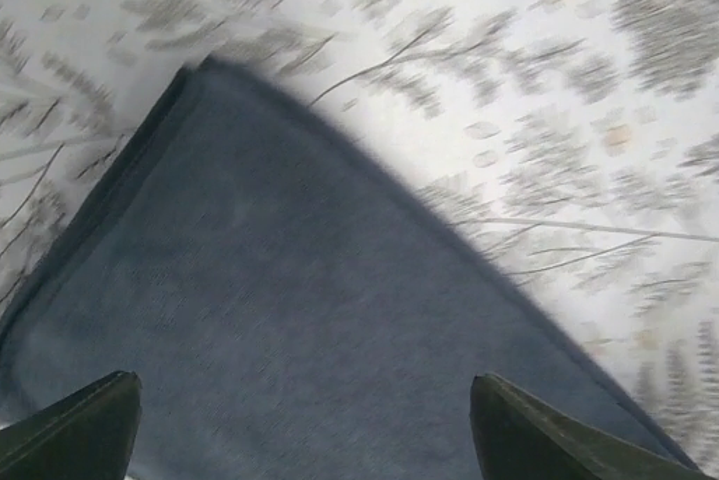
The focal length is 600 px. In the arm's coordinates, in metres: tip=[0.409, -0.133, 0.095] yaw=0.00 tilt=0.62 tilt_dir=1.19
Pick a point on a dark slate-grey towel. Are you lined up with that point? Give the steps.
Dark slate-grey towel: at (252, 274)
Where the gripper would land if lowered vertically: (247, 288)
Error right in the picture ≈ 0.003 m
Error up in the picture ≈ 0.005 m
Picture right, in the arm's axes = (cos(yaw), sin(yaw)) = (cos(0.00), sin(0.00)) = (1.000, 0.000)
Picture up, in the arm's axes = (-sin(yaw), cos(yaw)) = (0.000, 1.000)
Move = error right × picture right + error up × picture up = 0.003 × (1.000, 0.000) + 0.005 × (0.000, 1.000) = (0.003, 0.005) m
Target = tip + move = (0.409, -0.133) + (0.003, 0.005) = (0.412, -0.128) m
Distance to move = √(0.003² + 0.005²) = 0.006 m
Lined up (within 0.02 m)? 0.006 < 0.02, so yes
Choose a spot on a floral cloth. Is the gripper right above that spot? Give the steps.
Floral cloth: at (635, 116)
Where the gripper would land if lowered vertically: (247, 288)
Error right in the picture ≈ 0.172 m
Error up in the picture ≈ 0.065 m
Picture right, in the arm's axes = (cos(yaw), sin(yaw)) = (cos(0.00), sin(0.00)) = (1.000, 0.000)
Picture up, in the arm's axes = (-sin(yaw), cos(yaw)) = (0.000, 1.000)
Move = error right × picture right + error up × picture up = 0.172 × (1.000, 0.000) + 0.065 × (0.000, 1.000) = (0.172, 0.065) m
Target = tip + move = (0.409, -0.133) + (0.172, 0.065) = (0.581, -0.068) m
Distance to move = √(0.172² + 0.065²) = 0.184 m
Lined up (within 0.02 m)? 0.184 ≥ 0.02, so no
